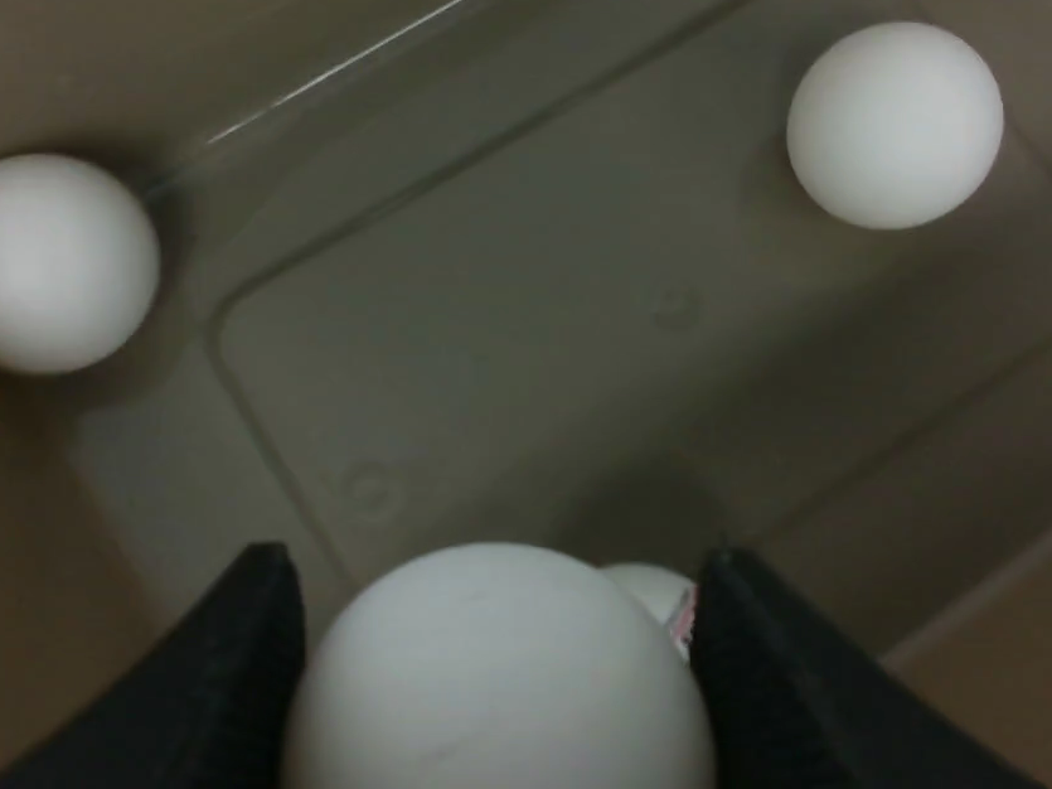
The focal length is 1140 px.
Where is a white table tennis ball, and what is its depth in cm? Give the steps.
Position in the image: (897, 116)
Endpoints: (823, 54), (967, 197)
Size in pixels = sqrt((967 - 823)^2 + (197 - 54)^2) = 203 px
Physical size: about 4.0 cm
Distance = focal length * physical size / size in pixels = 1140 * 4.0 / 203 = 22.5 cm
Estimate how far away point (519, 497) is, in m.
0.230
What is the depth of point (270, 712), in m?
0.100
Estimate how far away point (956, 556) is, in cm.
22.9
